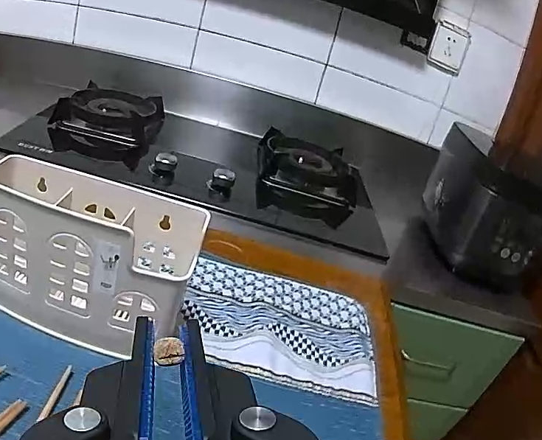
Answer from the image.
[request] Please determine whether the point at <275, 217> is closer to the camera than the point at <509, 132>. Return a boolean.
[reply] True
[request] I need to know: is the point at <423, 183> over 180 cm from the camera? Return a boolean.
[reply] False
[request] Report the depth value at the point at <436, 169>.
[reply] Around 92.8 cm.
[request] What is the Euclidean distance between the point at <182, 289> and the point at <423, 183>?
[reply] Around 98.4 cm.
